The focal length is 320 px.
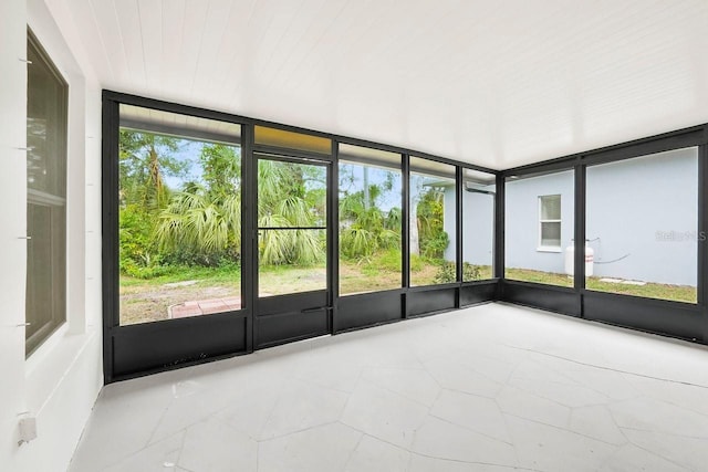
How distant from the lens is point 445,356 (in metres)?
3.39

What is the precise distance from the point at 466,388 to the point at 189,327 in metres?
2.60

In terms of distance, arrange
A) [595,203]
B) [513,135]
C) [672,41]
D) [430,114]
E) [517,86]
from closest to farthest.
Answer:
[672,41] < [517,86] < [430,114] < [513,135] < [595,203]

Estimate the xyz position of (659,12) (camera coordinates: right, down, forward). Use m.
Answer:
(1.68, -1.23, 1.77)

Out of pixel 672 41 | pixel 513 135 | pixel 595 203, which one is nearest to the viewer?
pixel 672 41

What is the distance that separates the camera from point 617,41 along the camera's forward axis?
2.02 m

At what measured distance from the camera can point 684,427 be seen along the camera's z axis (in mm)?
2150

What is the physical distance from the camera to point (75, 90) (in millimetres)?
2227

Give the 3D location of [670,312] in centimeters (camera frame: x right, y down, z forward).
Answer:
(390, 94, 397)

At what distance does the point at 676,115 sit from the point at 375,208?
3371 mm

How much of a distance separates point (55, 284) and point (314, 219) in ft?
7.91

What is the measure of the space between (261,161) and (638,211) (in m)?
5.24

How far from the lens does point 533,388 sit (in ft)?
8.84

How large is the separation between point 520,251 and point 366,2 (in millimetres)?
5576

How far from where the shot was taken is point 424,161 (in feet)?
16.6

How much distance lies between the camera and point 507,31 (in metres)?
1.93

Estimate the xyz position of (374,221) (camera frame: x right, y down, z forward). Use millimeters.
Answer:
(288, -203, 4547)

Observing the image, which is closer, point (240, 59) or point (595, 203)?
point (240, 59)

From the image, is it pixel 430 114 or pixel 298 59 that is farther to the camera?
pixel 430 114

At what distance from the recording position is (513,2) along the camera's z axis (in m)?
1.69

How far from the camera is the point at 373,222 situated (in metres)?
4.54

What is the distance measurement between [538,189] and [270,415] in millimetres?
5869
